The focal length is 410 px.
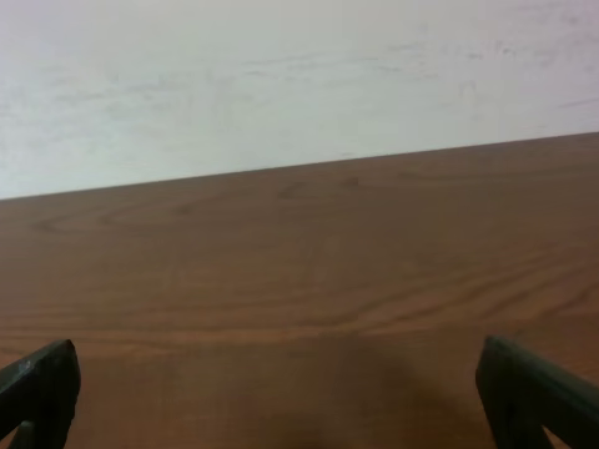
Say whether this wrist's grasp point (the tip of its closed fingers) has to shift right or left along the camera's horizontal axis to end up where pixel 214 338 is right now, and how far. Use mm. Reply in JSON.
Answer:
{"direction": "left", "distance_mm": 64}

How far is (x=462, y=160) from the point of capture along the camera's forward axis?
23.07 inches

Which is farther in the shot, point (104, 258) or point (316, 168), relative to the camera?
point (316, 168)

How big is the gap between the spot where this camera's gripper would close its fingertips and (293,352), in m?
0.23

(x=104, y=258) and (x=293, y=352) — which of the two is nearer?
(x=293, y=352)

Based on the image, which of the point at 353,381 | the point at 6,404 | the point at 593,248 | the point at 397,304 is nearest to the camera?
the point at 6,404

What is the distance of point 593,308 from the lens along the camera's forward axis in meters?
0.33

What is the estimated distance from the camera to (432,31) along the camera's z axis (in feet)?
1.75

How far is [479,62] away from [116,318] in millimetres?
548

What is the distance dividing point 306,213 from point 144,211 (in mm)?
222

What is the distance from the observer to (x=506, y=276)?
14.45 inches

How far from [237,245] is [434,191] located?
25.3 cm

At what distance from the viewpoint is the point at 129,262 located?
0.43 metres

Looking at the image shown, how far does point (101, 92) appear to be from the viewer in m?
0.55

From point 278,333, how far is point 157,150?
15.14 inches

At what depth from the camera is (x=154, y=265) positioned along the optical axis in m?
0.43

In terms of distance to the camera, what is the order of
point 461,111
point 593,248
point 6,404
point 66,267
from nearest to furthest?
point 6,404, point 593,248, point 66,267, point 461,111

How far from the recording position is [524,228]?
0.43 m

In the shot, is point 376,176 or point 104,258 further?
point 376,176

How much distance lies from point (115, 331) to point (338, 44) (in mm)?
436

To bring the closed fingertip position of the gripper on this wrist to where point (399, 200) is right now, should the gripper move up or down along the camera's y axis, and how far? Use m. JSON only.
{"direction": "up", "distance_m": 0.064}

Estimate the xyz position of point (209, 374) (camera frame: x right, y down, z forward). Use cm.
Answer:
(-6.8, 11.2, 29.8)

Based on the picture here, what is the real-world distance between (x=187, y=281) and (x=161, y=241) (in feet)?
0.31

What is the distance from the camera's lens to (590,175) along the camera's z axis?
1.693 ft

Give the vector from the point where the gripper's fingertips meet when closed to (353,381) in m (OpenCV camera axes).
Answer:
(0.044, 0.075, 0.191)

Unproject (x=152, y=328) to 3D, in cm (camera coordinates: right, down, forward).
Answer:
(-12.8, 9.1, 34.4)

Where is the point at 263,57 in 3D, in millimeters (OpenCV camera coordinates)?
(-48, -222, 536)
